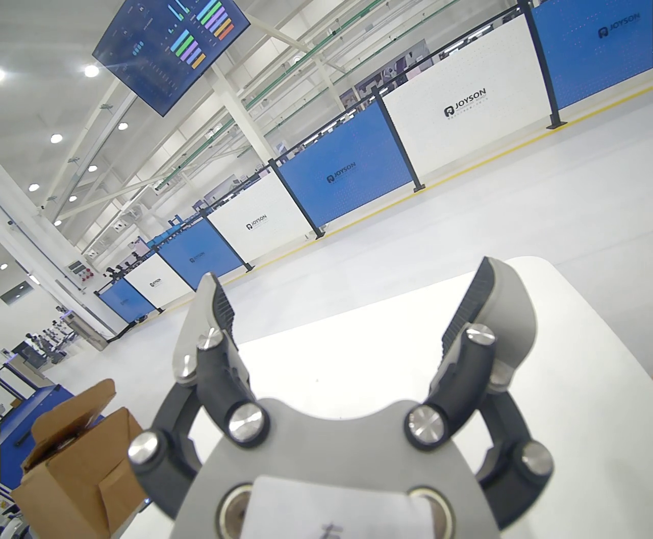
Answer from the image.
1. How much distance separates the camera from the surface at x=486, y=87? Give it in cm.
The depth is 235.1 cm.
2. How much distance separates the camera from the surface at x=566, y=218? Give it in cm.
The depth is 141.3 cm.
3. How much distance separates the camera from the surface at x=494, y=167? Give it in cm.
The depth is 250.2 cm.
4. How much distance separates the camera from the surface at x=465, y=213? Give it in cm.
The depth is 205.6 cm.
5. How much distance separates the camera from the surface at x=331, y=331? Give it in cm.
The depth is 60.9 cm.
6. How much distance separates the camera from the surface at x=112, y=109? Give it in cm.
The depth is 389.9 cm.
